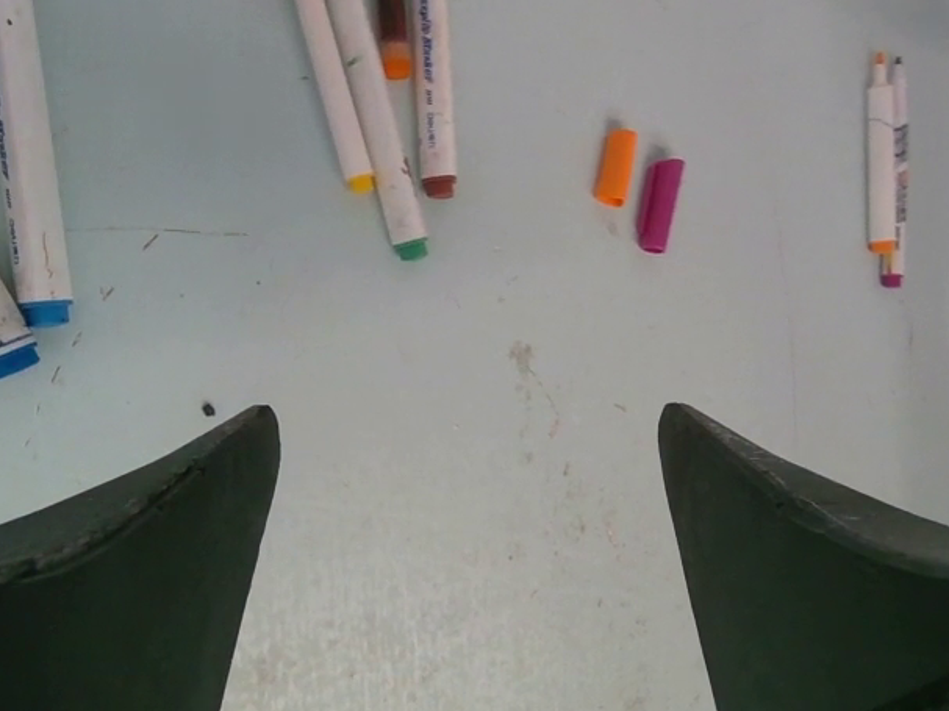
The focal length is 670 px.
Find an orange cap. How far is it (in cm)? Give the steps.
Location: (619, 146)
Endpoints: (608, 205), (625, 129)
Size in pixels = √((625 - 608)² + (205 - 129)²) = 78 px
Real size ≈ 3.3 cm
Depth = focal length × real size / size in pixels = 670 × 3.3 / 78 = 28.3 cm
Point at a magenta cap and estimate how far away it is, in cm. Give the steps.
Location: (666, 172)
Endpoints: (647, 252), (668, 159)
Size in pixels = √((668 - 647)² + (252 - 159)²) = 95 px
Real size ≈ 4.2 cm
Depth = focal length × real size / size in pixels = 670 × 4.2 / 95 = 29.6 cm
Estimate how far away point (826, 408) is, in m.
0.364
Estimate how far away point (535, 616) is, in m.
0.273
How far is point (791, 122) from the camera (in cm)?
34.5
